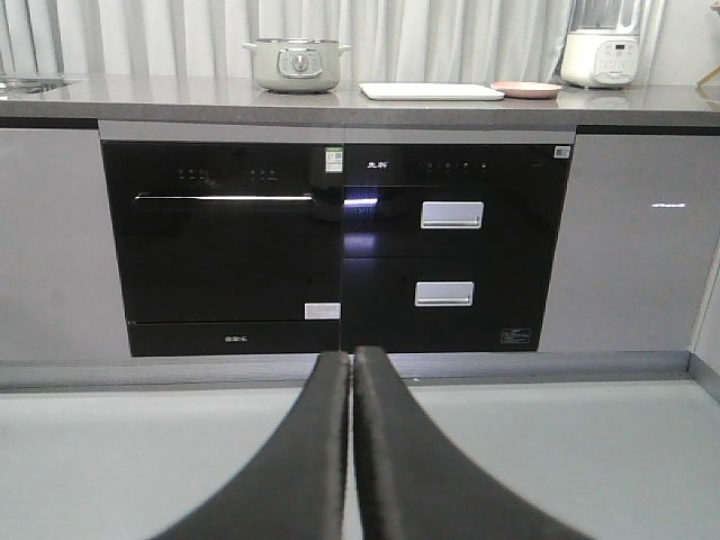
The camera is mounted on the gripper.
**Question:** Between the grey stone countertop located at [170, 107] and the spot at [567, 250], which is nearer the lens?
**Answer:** The grey stone countertop located at [170, 107]

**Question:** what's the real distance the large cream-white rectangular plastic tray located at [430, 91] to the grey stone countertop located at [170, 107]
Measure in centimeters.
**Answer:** 70 centimetres

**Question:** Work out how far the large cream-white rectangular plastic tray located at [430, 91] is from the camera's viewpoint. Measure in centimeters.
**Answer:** 156 centimetres

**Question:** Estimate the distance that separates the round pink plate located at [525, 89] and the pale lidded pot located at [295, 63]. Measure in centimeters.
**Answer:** 63 centimetres

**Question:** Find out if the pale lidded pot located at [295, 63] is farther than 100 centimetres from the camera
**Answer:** Yes

